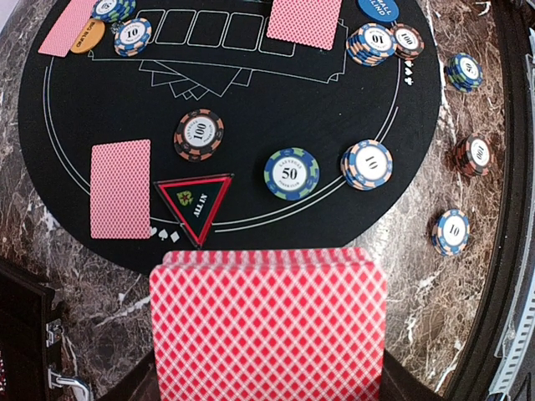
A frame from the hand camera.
Which of the red-backed card seen at x=255, y=325 or the chip seen at x=292, y=169 would a wiper moving upward from the image's bottom border reach sooner?
Answer: The red-backed card.
Suppose both were swapped for identical balls at the same spots. Which ball would appear larger, the red-backed card seen at x=255, y=325 or the chip seen at x=292, y=169?
Answer: The red-backed card.
